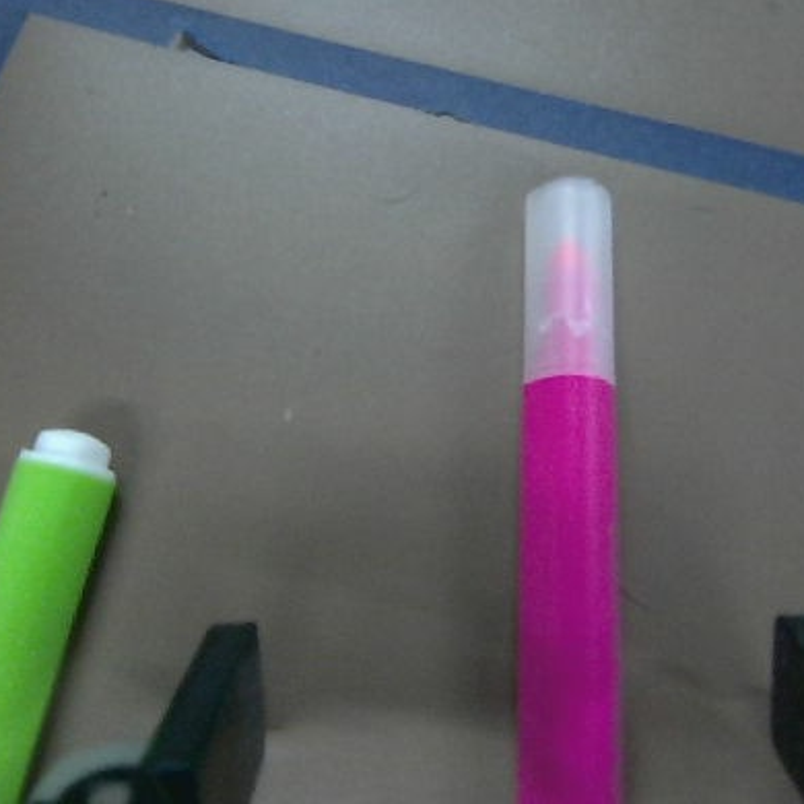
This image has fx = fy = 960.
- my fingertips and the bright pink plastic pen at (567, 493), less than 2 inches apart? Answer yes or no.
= Yes.
